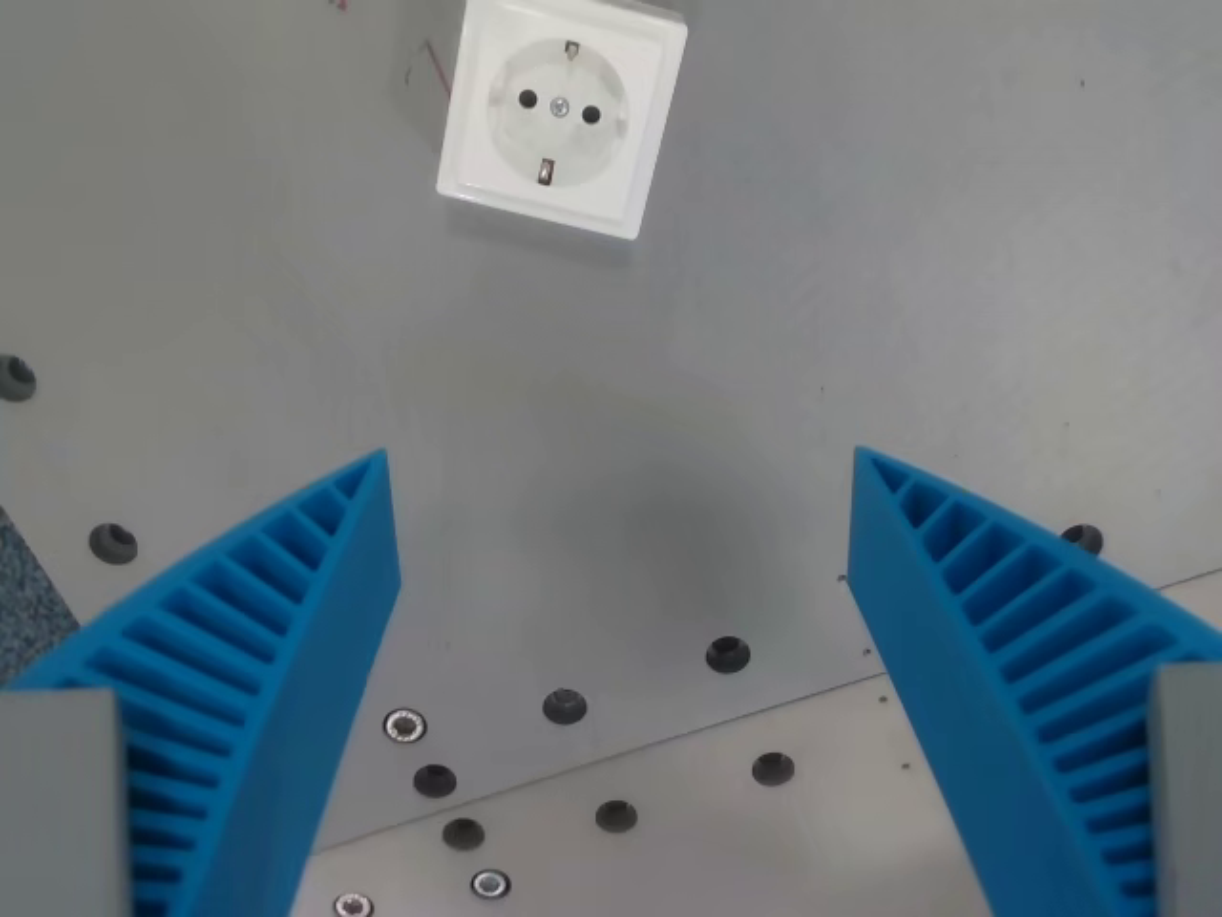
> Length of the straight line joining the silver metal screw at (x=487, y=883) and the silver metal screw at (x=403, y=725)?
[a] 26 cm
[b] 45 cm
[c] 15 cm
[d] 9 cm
[d] 9 cm
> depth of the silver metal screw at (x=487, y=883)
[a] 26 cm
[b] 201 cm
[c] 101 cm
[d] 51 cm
[d] 51 cm
